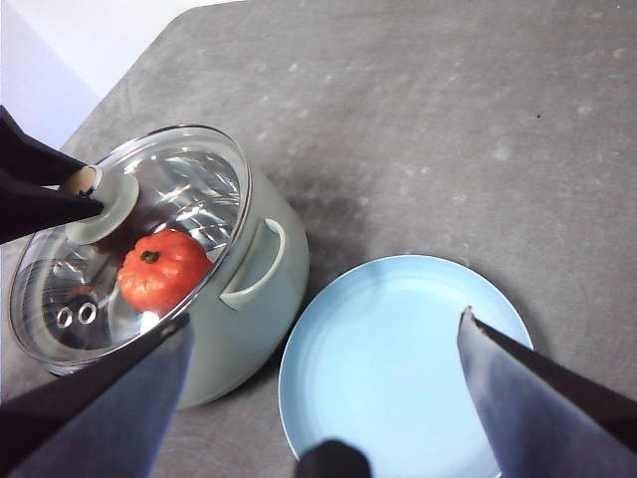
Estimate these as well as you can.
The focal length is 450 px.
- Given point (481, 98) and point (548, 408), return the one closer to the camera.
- point (548, 408)
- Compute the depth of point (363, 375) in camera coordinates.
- 0.374 m
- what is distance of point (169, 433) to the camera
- 0.418 m
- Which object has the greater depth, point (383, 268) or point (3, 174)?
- point (383, 268)
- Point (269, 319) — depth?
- 0.370 m
